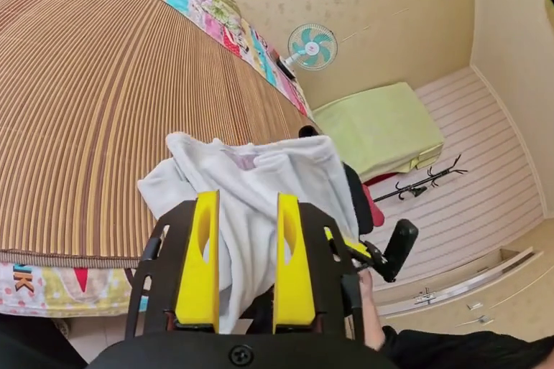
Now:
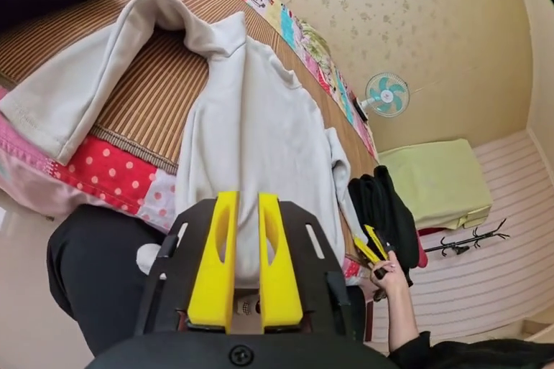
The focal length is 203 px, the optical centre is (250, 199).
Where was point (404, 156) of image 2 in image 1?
[341, 109]
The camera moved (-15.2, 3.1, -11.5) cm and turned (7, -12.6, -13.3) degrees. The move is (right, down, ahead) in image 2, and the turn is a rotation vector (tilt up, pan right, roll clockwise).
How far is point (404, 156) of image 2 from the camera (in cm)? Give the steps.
Match in image 1: (341, 109)
Lens distortion: too large to triangulate
Depth ≈ 193.1 cm
